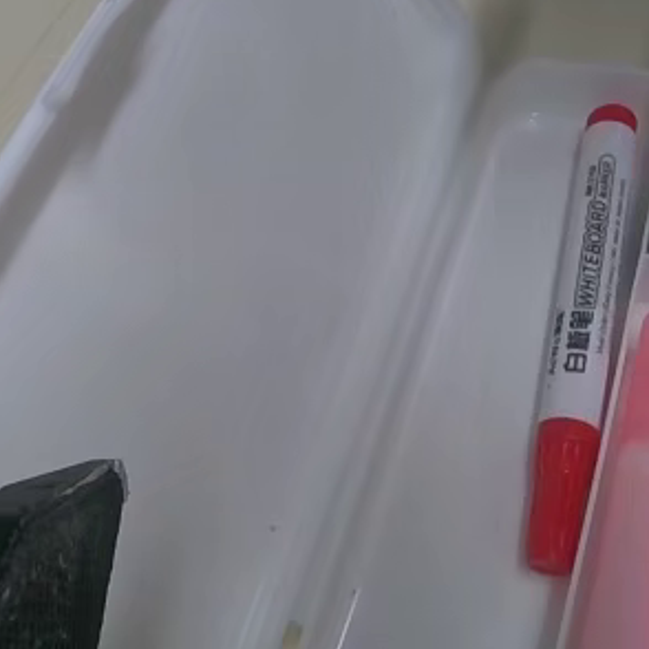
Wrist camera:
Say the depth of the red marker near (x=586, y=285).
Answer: 20.1 cm
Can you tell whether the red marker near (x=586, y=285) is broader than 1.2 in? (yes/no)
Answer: no
